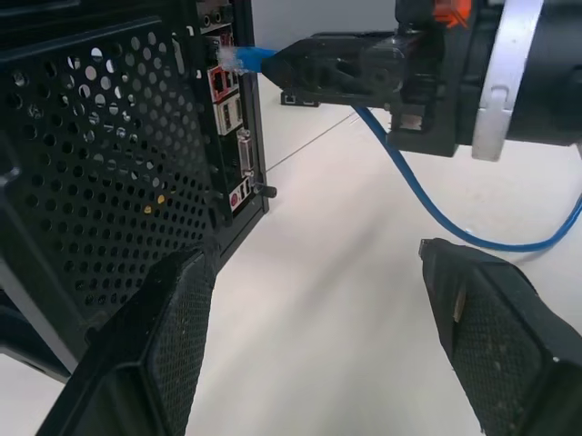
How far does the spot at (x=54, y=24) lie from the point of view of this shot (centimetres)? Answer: 12.4 centimetres
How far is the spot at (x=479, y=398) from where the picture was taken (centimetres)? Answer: 7.1 centimetres
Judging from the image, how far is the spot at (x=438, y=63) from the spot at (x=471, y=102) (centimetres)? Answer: 1.7 centimetres
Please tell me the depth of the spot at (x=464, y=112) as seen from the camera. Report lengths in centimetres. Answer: 12.4 centimetres
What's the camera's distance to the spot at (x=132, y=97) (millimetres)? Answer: 161 millimetres
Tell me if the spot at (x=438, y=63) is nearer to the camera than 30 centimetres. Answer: yes
